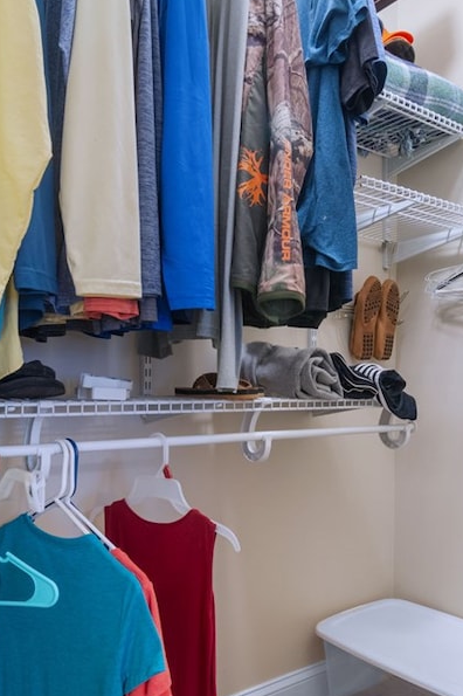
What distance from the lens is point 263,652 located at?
1643 millimetres

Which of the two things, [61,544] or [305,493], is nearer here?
[61,544]

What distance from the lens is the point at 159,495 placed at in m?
1.11

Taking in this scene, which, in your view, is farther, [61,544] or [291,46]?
[291,46]

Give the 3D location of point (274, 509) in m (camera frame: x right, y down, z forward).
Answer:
(0.12, 0.47, 1.70)

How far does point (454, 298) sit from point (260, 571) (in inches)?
38.4

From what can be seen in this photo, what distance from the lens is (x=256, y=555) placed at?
165 cm

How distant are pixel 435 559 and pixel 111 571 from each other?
1344mm

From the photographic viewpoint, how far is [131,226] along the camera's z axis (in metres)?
0.85

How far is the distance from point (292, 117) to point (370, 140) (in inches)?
36.2

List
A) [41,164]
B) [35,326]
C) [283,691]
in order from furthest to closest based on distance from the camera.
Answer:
[283,691], [35,326], [41,164]

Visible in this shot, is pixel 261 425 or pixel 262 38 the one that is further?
pixel 261 425

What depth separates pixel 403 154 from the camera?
1888mm

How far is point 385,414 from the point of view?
174cm

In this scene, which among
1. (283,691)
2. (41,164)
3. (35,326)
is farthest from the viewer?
(283,691)

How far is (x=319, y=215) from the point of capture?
1.09 meters

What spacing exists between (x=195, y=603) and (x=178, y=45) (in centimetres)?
95

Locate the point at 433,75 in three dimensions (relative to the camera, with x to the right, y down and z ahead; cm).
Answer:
(56, -75, 167)

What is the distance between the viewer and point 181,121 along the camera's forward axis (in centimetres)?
94

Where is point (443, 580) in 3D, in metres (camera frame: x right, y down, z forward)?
(0.67, 0.73, 1.80)

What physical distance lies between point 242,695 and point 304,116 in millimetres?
1453

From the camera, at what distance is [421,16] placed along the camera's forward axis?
202 centimetres

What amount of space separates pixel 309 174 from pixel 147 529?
741 millimetres
